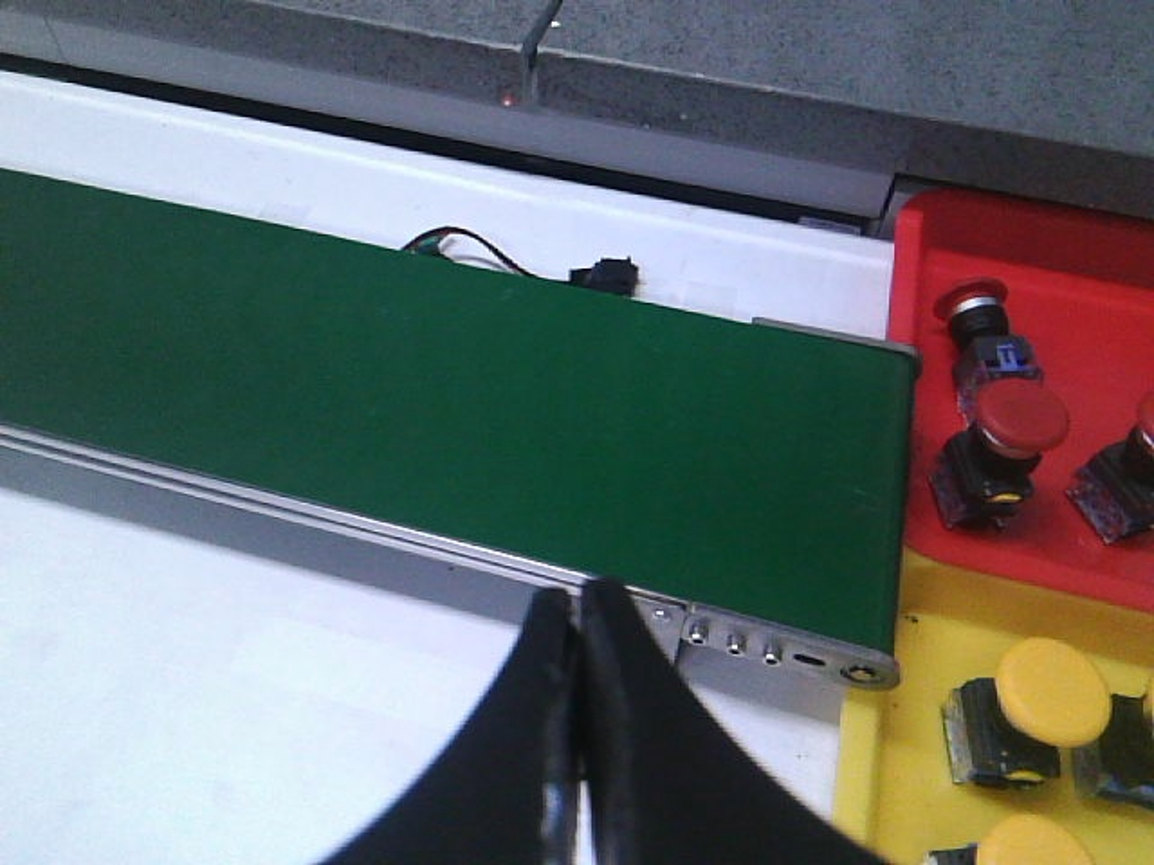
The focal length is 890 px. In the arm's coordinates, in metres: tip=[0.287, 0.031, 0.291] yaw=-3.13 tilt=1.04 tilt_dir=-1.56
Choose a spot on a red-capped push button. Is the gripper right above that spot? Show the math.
Red-capped push button: pixel (1023, 418)
Spot straight below the gripper: below the image
Error right in the image ≈ 0.184 m
Error up in the image ≈ 0.188 m
Image right, in the arm's axes = (cos(yaw), sin(yaw)) = (cos(-3.13), sin(-3.13)) = (-1.000, -0.012)
Image up, in the arm's axes = (-sin(yaw), cos(yaw)) = (0.012, -1.000)
Move = error right × image right + error up × image up = 0.184 × (-1.000, -0.012) + 0.188 × (0.012, -1.000) = (-0.182, -0.190) m
Goal = tip + move = (0.287, 0.031) + (-0.182, -0.190) = (0.105, -0.159) m
Length of the move = √((-0.182)² + (-0.190)²) = 0.263 m
Lined up (within 0.02 m)? 0.263 ≥ 0.02, so no
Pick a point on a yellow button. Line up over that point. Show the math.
Yellow button: pixel (1052, 692)
Spot straight below the gripper: below the image
Error right in the image ≈ 0.159 m
Error up in the image ≈ 0.071 m
Image right, in the arm's axes = (cos(yaw), sin(yaw)) = (cos(-3.13), sin(-3.13)) = (-1.000, -0.012)
Image up, in the arm's axes = (-sin(yaw), cos(yaw)) = (0.012, -1.000)
Move = error right × image right + error up × image up = 0.159 × (-1.000, -0.012) + 0.071 × (0.012, -1.000) = (-0.158, -0.073) m
Goal = tip + move = (0.287, 0.031) + (-0.158, -0.073) = (0.129, -0.042) m
Length of the move = √((-0.158)² + (-0.073)²) = 0.174 m
Lined up before moving (within 0.02 m)? 0.174 ≥ 0.02, so no
